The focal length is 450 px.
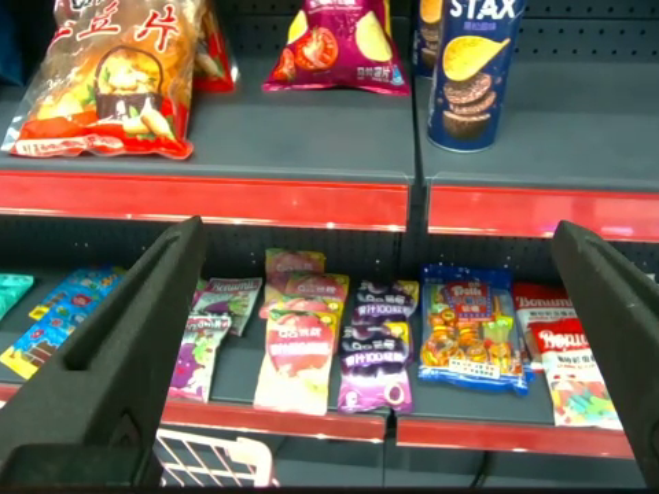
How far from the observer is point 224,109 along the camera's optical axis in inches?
19.94

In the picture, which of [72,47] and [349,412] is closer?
[72,47]

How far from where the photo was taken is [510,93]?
0.517m

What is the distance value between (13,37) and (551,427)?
892 millimetres

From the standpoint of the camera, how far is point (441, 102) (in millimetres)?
405

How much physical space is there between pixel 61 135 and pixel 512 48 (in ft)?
1.357

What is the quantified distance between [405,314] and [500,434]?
0.230 metres

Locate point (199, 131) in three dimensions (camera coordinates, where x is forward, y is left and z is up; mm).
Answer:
(468, 131, 118)

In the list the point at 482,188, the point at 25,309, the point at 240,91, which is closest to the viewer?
the point at 482,188

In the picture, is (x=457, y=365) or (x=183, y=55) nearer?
(x=183, y=55)

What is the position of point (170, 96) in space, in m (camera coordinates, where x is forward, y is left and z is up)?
(0.436, 0.149, 0.142)

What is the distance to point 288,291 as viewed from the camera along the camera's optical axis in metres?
0.800

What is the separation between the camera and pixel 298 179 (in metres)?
0.394

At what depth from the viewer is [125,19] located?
17.32 inches

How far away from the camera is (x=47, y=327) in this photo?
2.538 feet

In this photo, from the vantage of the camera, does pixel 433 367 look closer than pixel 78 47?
No

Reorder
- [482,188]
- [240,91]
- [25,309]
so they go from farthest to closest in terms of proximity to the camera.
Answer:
[25,309] > [240,91] > [482,188]

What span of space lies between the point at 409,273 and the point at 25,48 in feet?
2.236

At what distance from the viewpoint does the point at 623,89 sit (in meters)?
0.519

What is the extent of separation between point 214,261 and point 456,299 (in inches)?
18.39

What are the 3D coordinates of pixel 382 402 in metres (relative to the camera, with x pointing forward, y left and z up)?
(0.654, -0.078, -0.228)

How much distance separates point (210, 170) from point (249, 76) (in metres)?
0.226

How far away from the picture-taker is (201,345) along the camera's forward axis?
2.358 ft
